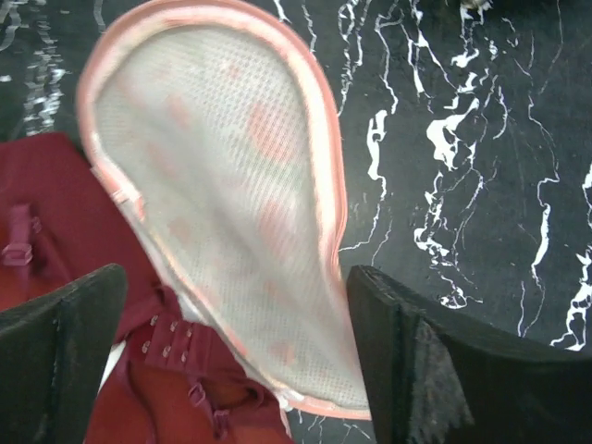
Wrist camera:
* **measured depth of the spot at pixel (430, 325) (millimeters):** 89
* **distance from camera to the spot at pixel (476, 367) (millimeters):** 69
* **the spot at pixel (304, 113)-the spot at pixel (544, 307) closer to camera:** spot at pixel (304, 113)
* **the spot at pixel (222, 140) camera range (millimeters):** 193
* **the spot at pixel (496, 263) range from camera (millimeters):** 323
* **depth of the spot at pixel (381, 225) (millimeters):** 308
